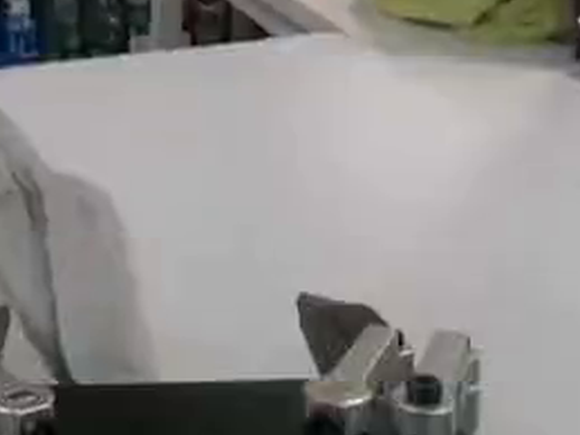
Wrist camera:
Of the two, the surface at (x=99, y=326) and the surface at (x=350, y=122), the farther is the surface at (x=350, y=122).
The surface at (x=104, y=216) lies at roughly 371 mm from the camera.
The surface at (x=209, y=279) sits 345 mm from the camera.
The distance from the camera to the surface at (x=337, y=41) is 619 mm.
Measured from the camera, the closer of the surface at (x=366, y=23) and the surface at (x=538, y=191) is the surface at (x=538, y=191).
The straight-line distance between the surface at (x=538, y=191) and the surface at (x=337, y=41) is 232 mm.
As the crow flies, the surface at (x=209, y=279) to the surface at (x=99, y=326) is 60 mm.
